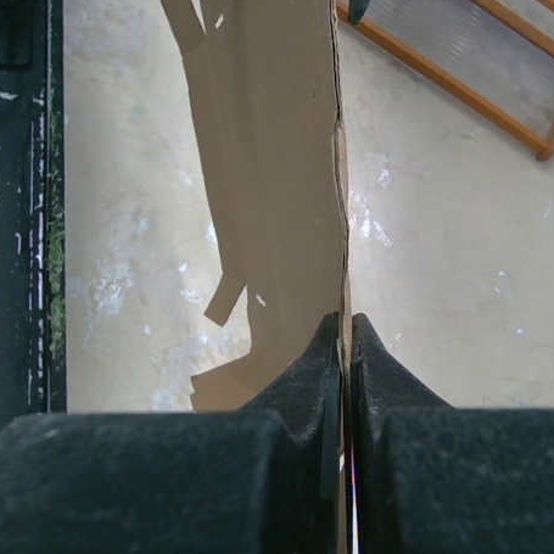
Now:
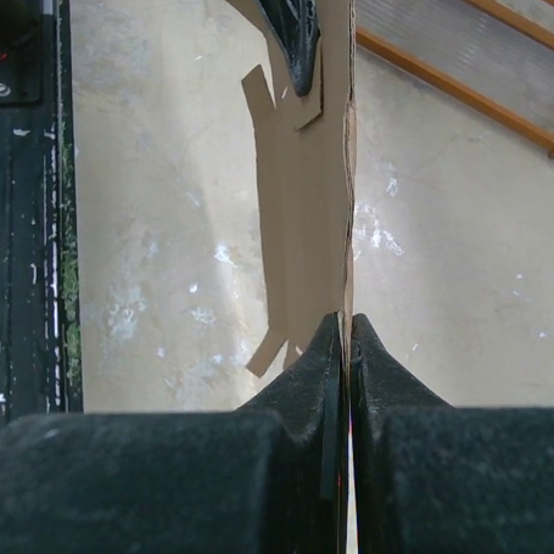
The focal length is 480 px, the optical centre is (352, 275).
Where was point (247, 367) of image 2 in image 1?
[233, 347]
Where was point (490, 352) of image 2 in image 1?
[469, 345]
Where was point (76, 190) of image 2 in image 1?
[64, 160]
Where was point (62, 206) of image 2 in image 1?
[49, 175]
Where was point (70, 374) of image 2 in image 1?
[52, 347]
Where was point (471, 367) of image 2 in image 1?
[451, 358]
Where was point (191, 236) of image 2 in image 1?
[182, 215]
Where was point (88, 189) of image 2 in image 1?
[77, 160]
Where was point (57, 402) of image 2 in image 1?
[40, 374]
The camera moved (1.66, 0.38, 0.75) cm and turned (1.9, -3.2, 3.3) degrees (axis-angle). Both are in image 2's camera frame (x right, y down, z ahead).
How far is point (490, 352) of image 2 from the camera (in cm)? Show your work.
In image 1: (469, 345)
Lens distortion: small
Corrected for the turn = (469, 345) rotated by (-1.9, 3.2, -3.3) degrees = (503, 355)
Shift in x = 503 - 490 = 13 px
Pixels from centre = 503 - 352 = 151 px
Depth = (focal length * move right - pixels from centre * move ahead) / shift = (480 * 1.66 - 151 * 0.75) / 13 = (796.8 - 113.25) / 13 = 683.55 / 13 = 52.6 cm
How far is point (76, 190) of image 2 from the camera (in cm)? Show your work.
In image 1: (64, 160)
Lens distortion: small
Corrected for the turn = (64, 160) rotated by (-1.9, 3.2, -3.3) degrees = (96, 195)
Shift in x = 96 - 76 = 20 px
Pixels from centre = 96 - 352 = -256 px
Depth = (focal length * move right - pixels from centre * move ahead) / shift = (480 * 1.66 - (-256) * 0.75) / 20 = (796.8 - (-192)) / 20 = 988.8 / 20 = 49.4 cm
